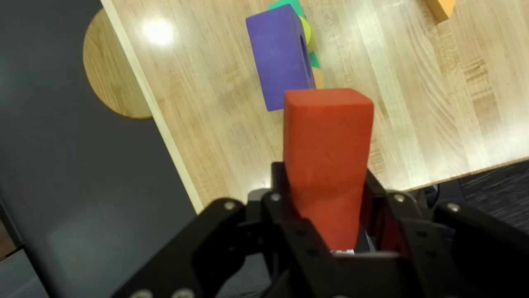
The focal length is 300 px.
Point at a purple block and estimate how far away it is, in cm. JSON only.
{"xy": [277, 54], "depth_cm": 23.7}
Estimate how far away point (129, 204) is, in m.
1.86
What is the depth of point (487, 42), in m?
0.40
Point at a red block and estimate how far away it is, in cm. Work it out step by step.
Pixel: (328, 136)
Edges: (285, 169), (366, 170)
Size in pixels = sqrt((366 - 285)**2 + (170 - 169)**2) = 81 px
True size ~ 3.7 cm
Depth = focal length * true size / size in pixels = 300 * 3.7 / 81 = 13.7 cm
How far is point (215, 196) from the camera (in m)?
0.54
